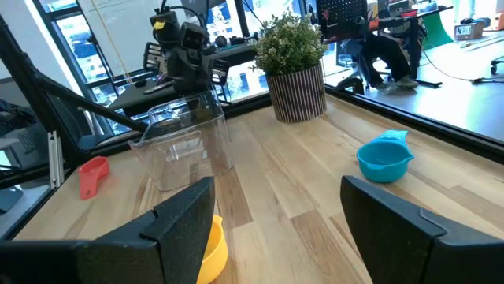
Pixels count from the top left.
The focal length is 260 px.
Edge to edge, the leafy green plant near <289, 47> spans 13.9 cm.
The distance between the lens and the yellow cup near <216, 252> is 26.5 cm.
